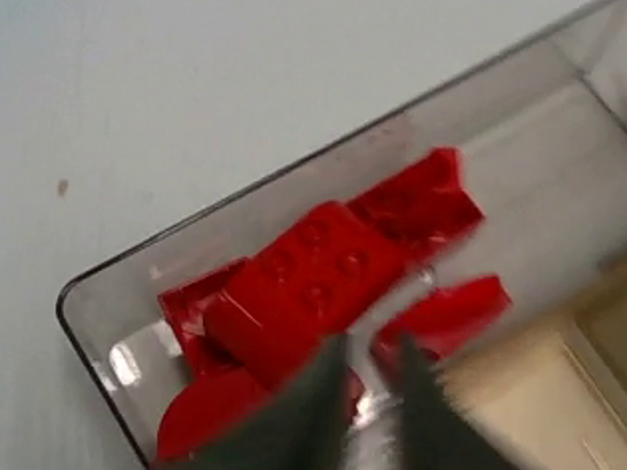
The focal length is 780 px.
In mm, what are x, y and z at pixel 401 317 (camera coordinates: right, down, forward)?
(29, 27, 253)

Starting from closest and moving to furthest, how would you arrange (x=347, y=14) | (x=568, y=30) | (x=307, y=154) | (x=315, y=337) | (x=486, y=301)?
(x=315, y=337) < (x=486, y=301) < (x=568, y=30) < (x=307, y=154) < (x=347, y=14)

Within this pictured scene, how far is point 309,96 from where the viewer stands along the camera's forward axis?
0.315 m

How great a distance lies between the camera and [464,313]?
9.90 inches

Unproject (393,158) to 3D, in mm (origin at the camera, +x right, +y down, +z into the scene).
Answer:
(29, -27, 278)

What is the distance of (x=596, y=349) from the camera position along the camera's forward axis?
0.892 ft

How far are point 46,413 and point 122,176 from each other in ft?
0.291

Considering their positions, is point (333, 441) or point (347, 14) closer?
point (333, 441)

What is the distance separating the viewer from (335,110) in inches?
12.32

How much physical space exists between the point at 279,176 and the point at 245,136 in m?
0.024

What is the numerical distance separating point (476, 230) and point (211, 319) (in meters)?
0.113

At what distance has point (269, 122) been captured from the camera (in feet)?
1.016

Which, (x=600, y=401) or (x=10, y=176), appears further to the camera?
(x=10, y=176)

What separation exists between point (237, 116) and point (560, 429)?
0.554ft

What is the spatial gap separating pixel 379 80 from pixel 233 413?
6.01 inches

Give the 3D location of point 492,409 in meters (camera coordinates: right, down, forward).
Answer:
(0.064, 0.062, 0.269)

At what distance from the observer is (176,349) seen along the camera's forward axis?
27.4cm

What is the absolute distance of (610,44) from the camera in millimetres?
301

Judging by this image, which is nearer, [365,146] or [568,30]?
[365,146]

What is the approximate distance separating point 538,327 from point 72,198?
172mm

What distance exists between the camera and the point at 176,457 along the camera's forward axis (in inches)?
9.04

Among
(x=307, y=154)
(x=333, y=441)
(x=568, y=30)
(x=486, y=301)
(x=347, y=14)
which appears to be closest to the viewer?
(x=333, y=441)

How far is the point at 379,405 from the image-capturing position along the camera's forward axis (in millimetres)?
266
